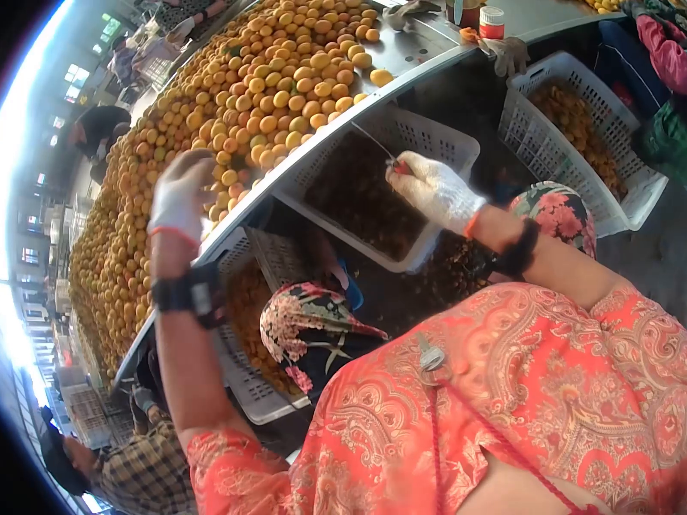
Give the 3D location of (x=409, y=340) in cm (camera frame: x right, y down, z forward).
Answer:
(6.9, 8.9, 26.4)

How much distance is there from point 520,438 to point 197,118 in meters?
0.879

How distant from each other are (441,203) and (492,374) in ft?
0.615

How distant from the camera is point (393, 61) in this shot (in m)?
0.470

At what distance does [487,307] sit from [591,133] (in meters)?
0.857

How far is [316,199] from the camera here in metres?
0.918

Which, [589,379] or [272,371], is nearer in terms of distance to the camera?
[589,379]

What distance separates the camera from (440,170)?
0.281 metres

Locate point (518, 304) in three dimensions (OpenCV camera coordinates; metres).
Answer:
(0.159, 0.044, 0.199)

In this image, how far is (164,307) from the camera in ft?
0.765

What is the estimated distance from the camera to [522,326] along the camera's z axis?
17.9 cm

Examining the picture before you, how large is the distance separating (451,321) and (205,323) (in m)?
0.253

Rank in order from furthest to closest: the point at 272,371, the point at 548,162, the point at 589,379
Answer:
the point at 272,371, the point at 548,162, the point at 589,379

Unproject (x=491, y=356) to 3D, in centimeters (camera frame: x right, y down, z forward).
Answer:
(11.7, 8.2, 17.8)

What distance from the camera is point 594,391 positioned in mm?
95

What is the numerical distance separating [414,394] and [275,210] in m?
0.969

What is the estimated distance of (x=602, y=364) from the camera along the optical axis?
0.101m

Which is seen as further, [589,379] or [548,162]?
[548,162]

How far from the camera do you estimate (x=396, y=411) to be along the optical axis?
19.4 cm

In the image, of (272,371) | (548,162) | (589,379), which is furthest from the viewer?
(272,371)

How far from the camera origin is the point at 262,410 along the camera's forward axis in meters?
0.716

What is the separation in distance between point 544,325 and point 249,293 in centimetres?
90.0
